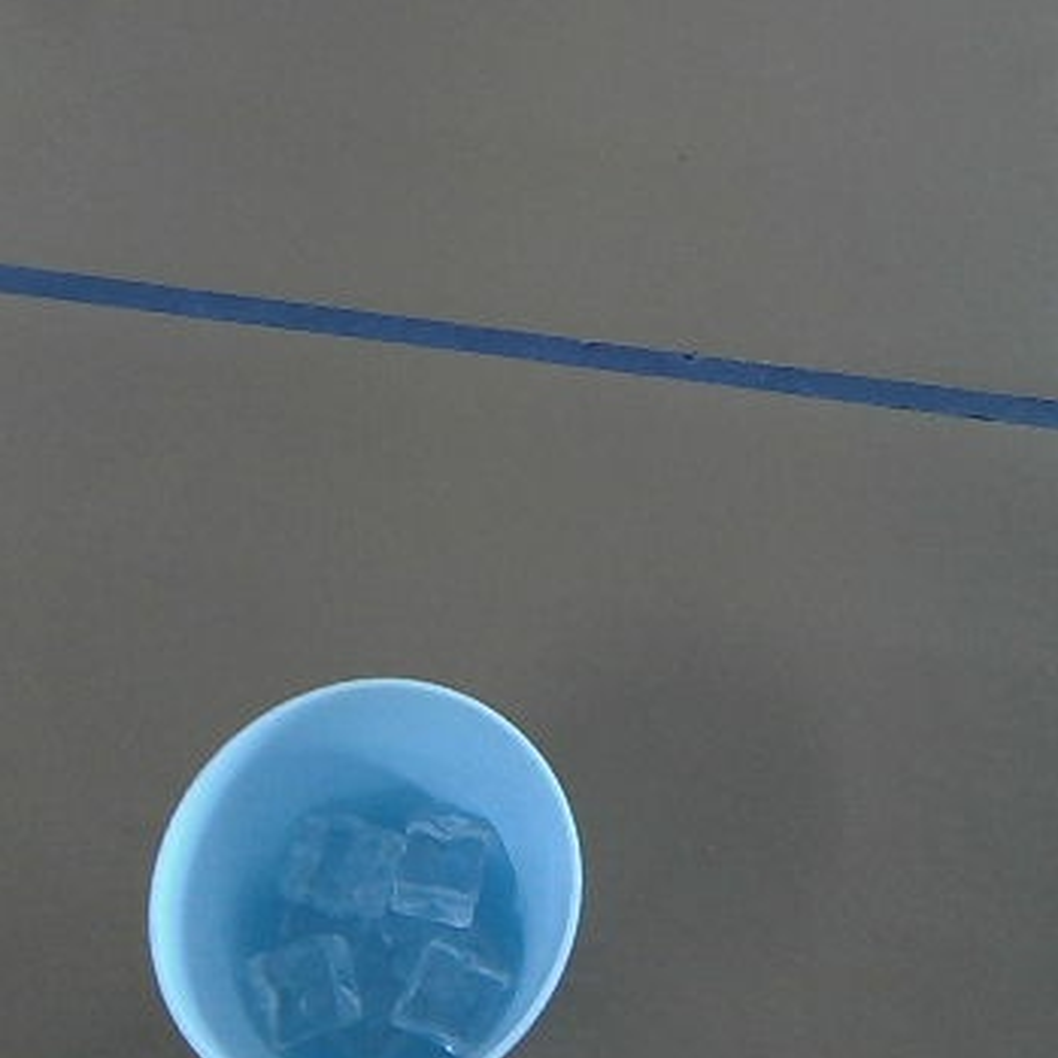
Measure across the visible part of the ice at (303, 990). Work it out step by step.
Real size ~ 2.1 cm
Endpoints: (255, 1009), (354, 970)
Size in pixels = sqrt((354 - 255)**2 + (1009 - 970)**2) = 106 px
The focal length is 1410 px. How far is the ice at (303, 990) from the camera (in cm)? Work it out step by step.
Depth = focal length * real size / size in pixels = 1410 * 2.1 / 106 = 27.9 cm
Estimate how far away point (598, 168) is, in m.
0.46
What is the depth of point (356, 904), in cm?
30.6
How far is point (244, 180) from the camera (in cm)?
44.3
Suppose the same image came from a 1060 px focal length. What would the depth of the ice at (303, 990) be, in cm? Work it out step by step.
Depth = focal length * real size / size in pixels = 1060 * 2.1 / 106 = 21.0 cm
